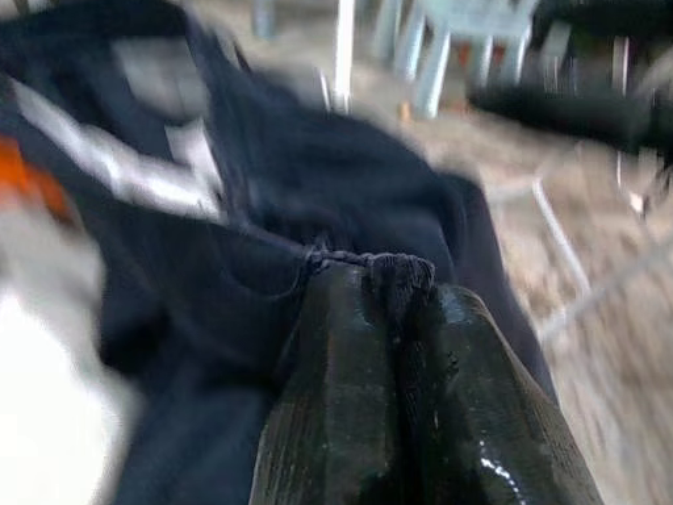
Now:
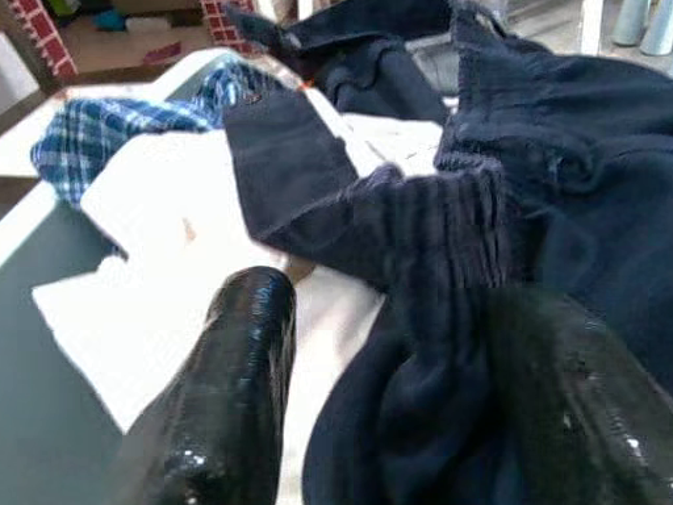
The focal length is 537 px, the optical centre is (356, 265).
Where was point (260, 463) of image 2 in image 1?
on the gripper
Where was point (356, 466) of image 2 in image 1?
moved
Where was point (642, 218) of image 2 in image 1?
hidden
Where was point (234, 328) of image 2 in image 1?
on the gripper
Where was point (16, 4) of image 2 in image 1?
out of view
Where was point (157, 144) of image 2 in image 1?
out of view
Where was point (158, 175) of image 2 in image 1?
out of view
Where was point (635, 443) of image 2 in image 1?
on the gripper
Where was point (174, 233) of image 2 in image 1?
out of view
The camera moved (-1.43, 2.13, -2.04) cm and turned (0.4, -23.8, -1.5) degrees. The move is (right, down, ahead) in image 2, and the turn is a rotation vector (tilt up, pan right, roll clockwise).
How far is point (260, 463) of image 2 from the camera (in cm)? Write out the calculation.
In image 1: it moves with the camera, so can't triangulate
Depth ≈ 6.4 cm
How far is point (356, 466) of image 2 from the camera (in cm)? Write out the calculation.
In image 1: it moved, so can't triangulate
Depth ≈ 9.8 cm
